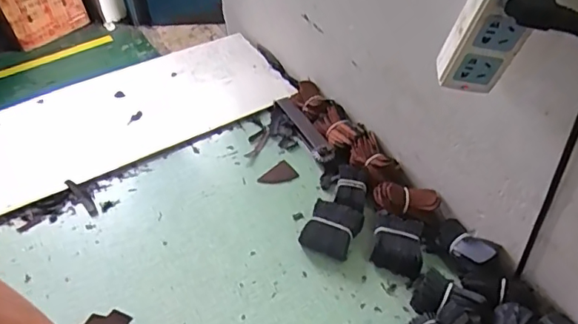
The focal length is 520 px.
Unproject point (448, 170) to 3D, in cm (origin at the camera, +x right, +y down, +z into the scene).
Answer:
(19.0, 1.0, 62.1)

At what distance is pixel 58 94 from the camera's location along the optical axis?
2.753ft

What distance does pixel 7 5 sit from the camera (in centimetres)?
213.9

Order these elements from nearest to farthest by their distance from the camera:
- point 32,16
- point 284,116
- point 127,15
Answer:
point 284,116, point 32,16, point 127,15

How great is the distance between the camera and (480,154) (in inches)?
22.20

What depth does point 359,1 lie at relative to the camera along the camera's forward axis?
0.66 meters

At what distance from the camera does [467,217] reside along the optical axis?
0.62m

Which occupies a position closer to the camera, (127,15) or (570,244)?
(570,244)

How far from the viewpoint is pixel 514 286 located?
561 mm

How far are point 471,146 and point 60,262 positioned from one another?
0.50 m

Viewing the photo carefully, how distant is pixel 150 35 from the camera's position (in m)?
2.35

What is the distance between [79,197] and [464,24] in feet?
1.72

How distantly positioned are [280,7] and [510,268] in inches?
20.96

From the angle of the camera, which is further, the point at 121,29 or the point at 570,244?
the point at 121,29

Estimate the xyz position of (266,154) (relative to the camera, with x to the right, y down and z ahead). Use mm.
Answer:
(-33, -10, 763)

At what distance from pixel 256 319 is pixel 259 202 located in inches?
6.64

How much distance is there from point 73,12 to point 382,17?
6.663 ft

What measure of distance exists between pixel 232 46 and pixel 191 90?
134 millimetres

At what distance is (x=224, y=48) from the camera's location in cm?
95.4

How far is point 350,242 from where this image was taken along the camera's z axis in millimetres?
641

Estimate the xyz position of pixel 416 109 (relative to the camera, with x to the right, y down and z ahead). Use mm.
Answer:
(155, -64, 638)

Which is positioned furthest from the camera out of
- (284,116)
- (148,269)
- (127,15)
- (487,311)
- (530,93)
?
(127,15)

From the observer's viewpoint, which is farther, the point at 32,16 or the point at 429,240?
the point at 32,16
